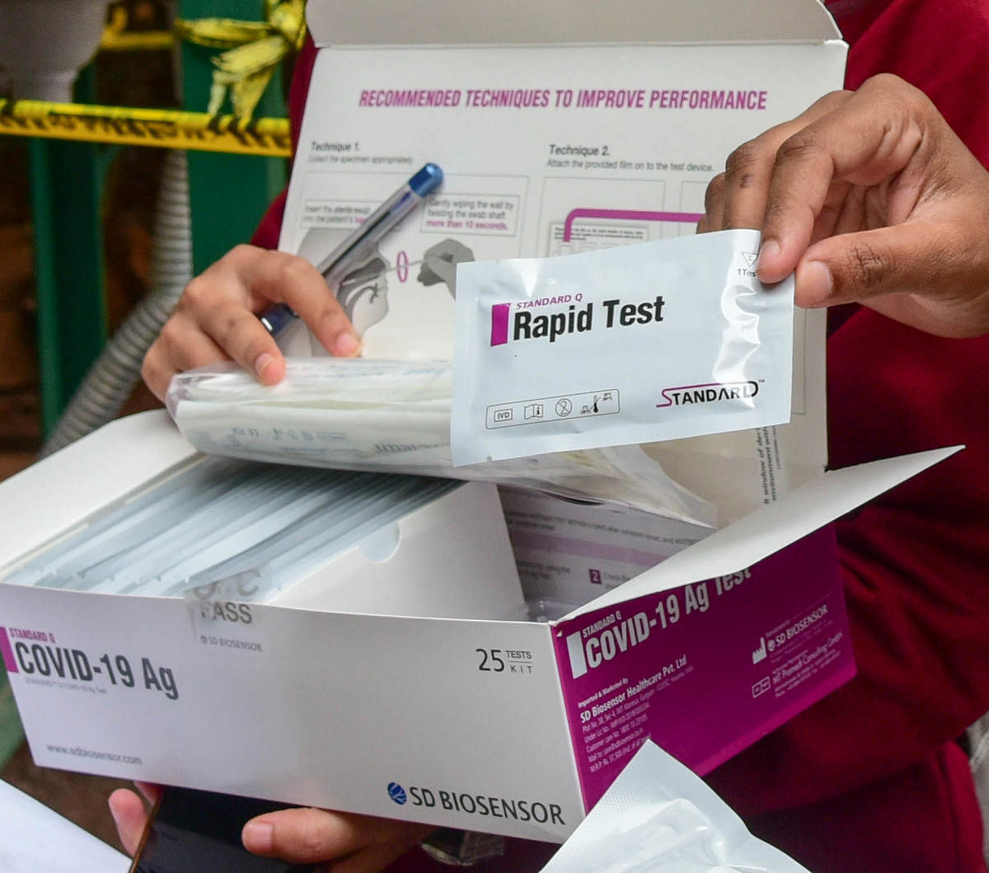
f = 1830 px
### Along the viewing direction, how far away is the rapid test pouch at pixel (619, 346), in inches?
Maybe 24.3 in.

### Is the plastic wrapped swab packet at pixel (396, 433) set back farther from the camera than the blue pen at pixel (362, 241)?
no

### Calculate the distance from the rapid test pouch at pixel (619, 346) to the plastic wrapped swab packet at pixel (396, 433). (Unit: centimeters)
Around 12.5 cm.

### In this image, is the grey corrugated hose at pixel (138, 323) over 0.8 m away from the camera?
yes

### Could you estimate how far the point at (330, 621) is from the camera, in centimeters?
It's 64.0 cm away.

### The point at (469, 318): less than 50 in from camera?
yes

